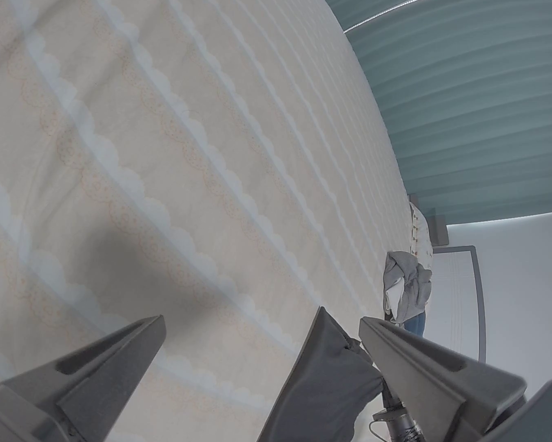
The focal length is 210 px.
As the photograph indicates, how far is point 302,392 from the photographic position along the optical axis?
226mm

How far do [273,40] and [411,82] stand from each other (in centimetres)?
133.2

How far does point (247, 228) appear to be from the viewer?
0.671 ft

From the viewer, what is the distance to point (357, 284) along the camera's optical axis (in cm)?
40.9

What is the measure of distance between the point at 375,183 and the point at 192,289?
2.011 feet

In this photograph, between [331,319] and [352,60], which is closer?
[331,319]

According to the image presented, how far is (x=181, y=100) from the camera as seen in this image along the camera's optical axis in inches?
6.31

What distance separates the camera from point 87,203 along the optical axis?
0.10 m

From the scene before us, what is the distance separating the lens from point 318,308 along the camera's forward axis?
0.952 ft

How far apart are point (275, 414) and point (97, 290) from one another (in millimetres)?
232

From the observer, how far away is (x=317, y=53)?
0.43 metres

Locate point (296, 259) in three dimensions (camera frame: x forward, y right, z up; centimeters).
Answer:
(25.9, 2.5, -4.7)

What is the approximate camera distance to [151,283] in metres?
0.13

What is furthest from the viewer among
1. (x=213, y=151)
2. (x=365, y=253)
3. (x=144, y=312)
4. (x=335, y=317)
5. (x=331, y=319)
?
(x=365, y=253)

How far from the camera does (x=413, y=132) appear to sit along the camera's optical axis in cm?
129.7

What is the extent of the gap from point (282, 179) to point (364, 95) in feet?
2.61

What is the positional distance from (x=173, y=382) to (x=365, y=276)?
42.6 cm

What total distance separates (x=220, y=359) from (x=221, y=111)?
23.5 cm

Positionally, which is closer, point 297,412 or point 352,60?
point 297,412

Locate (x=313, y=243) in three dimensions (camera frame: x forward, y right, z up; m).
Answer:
(0.294, 0.052, -0.031)

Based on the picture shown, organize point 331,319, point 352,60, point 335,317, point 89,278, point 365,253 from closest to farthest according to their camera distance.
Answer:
point 89,278 < point 331,319 < point 335,317 < point 365,253 < point 352,60

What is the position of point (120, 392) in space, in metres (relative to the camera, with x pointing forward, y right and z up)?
(0.049, -0.053, -0.060)

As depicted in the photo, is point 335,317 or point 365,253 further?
point 365,253
